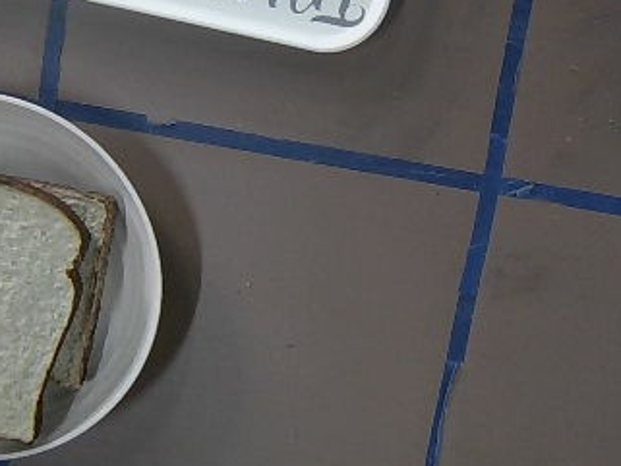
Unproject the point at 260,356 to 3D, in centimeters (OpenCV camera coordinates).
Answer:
(-2.8, 7.0, 51.2)

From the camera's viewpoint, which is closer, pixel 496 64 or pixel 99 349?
pixel 496 64

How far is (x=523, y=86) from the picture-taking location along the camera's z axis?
0.48 m

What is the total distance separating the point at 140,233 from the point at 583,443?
0.27m

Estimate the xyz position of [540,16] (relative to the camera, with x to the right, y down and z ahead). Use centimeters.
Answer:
(12.3, -11.6, 47.1)

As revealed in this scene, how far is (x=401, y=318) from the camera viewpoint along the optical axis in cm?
50.1

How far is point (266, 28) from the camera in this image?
0.48 meters

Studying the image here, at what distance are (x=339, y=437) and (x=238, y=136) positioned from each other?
0.18 meters

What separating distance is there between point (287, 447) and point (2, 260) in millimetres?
185

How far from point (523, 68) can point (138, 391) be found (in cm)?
28.1

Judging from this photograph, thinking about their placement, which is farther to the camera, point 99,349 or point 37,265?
point 99,349

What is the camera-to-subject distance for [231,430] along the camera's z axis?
1.706ft

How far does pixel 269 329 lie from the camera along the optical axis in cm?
51.0

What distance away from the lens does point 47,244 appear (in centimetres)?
48.0

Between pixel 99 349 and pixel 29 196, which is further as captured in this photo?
pixel 99 349

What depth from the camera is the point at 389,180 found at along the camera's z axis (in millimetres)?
491

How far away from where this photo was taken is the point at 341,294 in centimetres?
50.3

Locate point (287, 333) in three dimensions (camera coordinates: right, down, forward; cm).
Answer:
(-1.3, 5.6, 50.9)

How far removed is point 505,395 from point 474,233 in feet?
0.31

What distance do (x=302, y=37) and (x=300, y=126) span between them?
0.156ft

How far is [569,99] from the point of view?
475 mm
